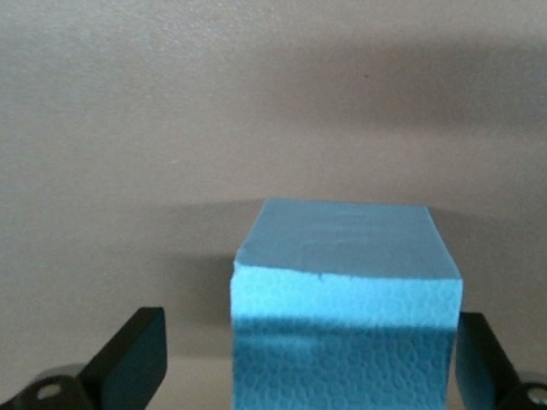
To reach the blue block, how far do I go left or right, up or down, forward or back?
right: 0.5 inches, up: 1.2 inches, back: 1.4 inches
